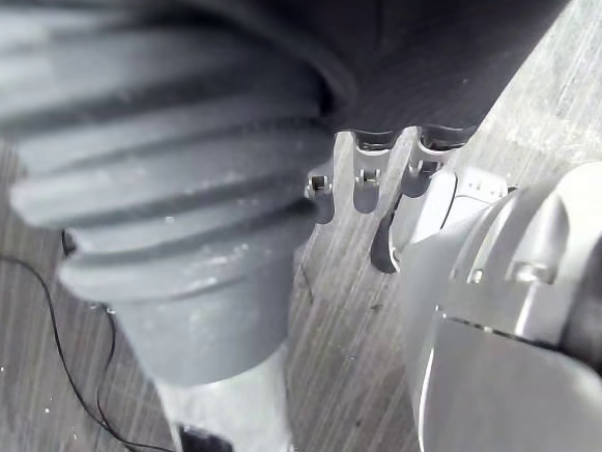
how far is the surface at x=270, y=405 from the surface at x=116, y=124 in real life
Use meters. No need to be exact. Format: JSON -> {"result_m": 0.06}
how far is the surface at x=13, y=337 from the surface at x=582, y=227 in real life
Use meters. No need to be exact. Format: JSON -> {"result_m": 0.98}
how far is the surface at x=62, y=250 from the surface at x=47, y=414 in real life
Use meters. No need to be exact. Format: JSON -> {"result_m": 0.40}
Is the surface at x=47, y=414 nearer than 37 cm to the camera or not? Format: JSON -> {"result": false}
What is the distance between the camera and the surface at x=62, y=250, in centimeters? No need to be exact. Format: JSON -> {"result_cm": 65}
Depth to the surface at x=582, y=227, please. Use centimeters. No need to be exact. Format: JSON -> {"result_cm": 8}
